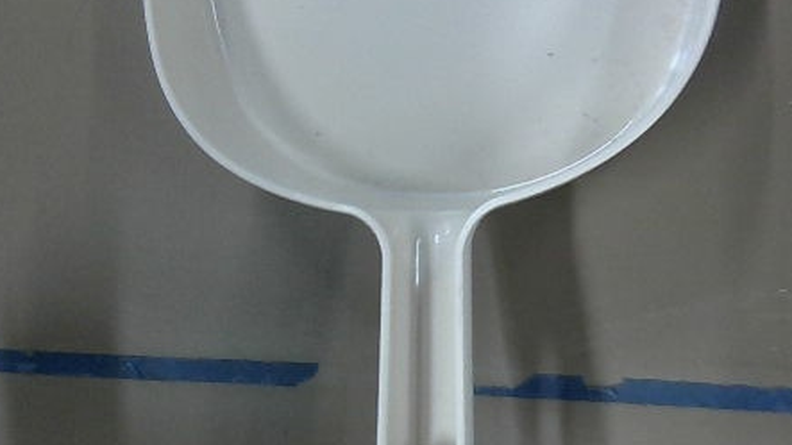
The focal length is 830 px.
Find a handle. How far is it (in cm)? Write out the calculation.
Location: (433, 342)
Endpoints: (379, 418), (471, 418)
Span in pixels = 471 - 379 = 92 px
Real span ≈ 2.7 cm
Distance from the camera = focal length * real span / span in pixels = 830 * 2.7 / 92 = 24.4 cm
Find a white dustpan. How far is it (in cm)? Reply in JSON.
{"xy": [408, 52], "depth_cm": 30.2}
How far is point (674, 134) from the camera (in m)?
0.290
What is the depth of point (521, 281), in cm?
29.3
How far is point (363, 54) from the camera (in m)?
0.304
